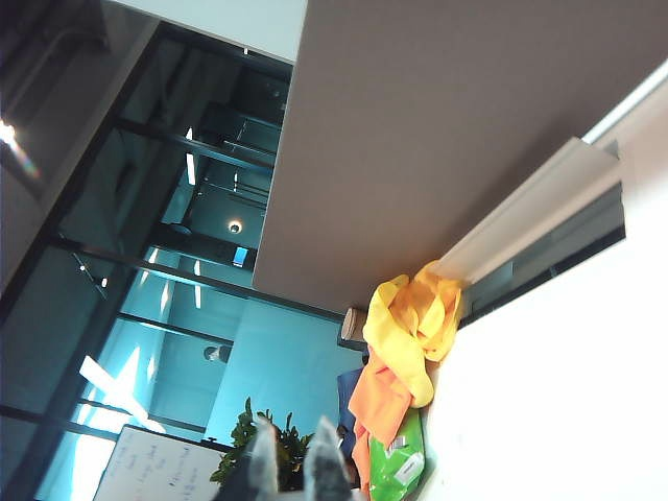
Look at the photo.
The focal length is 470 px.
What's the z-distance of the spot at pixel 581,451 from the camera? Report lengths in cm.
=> 42.1 centimetres
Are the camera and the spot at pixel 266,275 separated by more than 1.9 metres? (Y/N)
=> N
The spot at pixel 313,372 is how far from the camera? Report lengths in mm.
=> 2911 millimetres
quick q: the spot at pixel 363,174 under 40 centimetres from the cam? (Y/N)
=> N
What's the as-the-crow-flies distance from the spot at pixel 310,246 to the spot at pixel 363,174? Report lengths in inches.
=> 9.9 inches
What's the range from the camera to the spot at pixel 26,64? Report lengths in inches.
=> 111.4 inches
